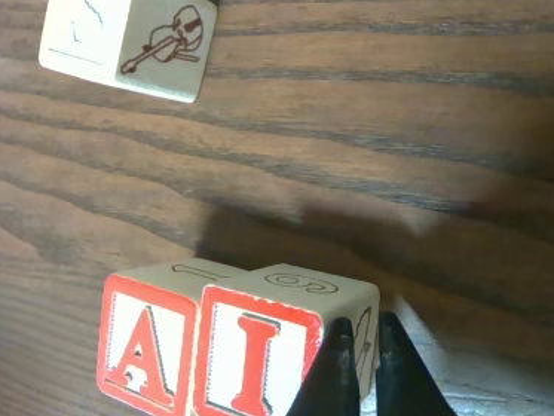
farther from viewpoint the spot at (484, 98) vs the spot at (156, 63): the spot at (156, 63)
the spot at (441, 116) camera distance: 11 cm
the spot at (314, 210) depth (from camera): 13 cm
